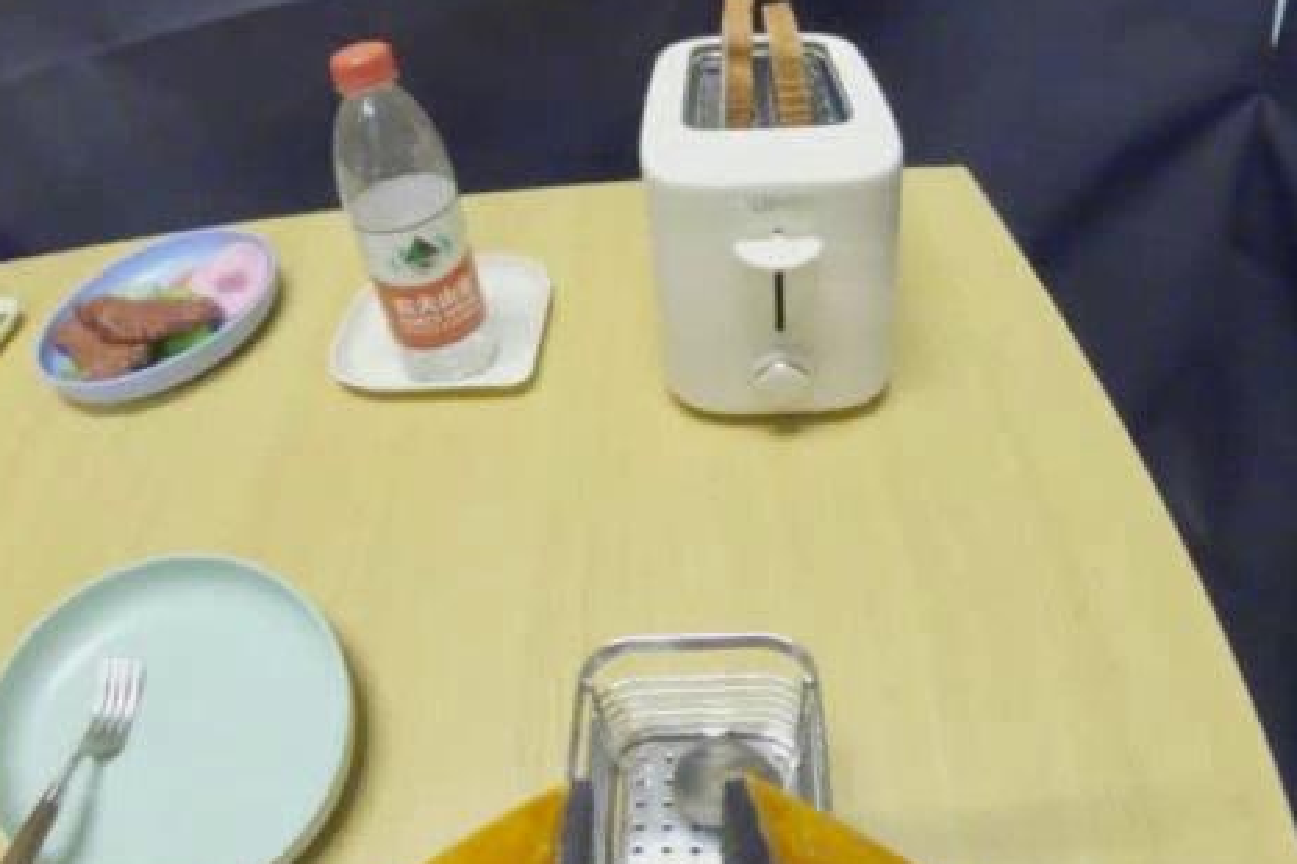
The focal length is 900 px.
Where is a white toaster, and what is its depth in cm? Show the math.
Pixel: (765, 190)
Edges: (651, 225), (898, 225)
Size in the image = 898 - 651 = 247 px
Actual size: about 11.4 cm
Depth = focal length * actual size / size in the image = 900 * 11.4 / 247 = 41.5 cm
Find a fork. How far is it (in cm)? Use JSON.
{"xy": [123, 670], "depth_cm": 36.6}
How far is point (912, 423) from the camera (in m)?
0.475
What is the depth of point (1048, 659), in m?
0.353
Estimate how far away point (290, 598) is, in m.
0.378
